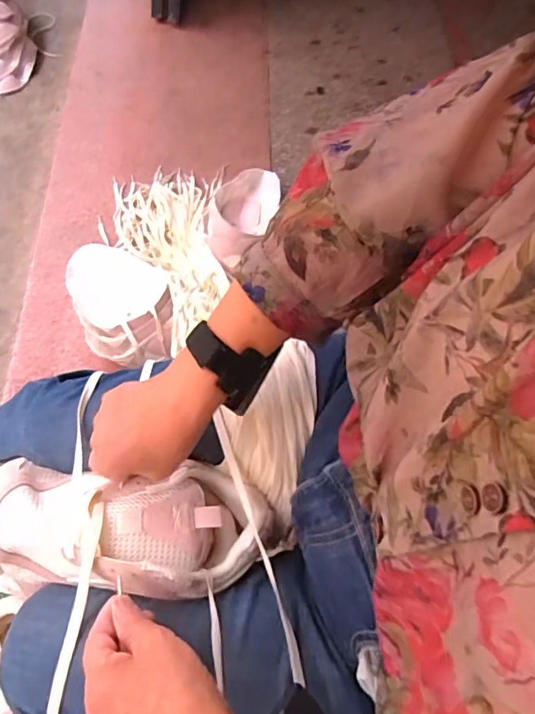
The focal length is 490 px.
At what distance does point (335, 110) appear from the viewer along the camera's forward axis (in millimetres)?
1277

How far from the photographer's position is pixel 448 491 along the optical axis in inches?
9.37

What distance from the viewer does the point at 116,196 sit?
40.07 inches

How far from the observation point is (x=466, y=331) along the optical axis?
221mm

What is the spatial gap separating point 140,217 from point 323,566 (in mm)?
850

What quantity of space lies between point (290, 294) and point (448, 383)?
0.118 m

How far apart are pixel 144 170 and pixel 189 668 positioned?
1.007m

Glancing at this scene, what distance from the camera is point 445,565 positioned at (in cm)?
24.7

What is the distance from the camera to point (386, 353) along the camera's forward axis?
320 mm

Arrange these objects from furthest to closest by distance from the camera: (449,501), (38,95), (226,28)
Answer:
(226,28), (38,95), (449,501)

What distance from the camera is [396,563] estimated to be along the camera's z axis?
263 mm

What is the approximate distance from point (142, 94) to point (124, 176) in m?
0.283

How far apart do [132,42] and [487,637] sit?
4.675ft

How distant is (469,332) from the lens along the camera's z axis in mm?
219

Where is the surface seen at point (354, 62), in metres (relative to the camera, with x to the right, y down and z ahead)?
(0.237, -0.852, 1.361)

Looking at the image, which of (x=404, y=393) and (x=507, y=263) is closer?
(x=507, y=263)

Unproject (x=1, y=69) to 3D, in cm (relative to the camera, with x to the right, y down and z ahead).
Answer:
(-68.0, -73.9, 106.7)

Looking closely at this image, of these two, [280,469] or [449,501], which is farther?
[280,469]

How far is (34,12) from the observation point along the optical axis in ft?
3.824

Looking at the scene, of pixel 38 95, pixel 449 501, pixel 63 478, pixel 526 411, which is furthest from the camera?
pixel 38 95

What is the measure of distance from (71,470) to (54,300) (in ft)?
1.917

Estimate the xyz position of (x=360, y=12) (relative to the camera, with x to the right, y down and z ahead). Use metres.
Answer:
(0.273, -1.063, 1.439)
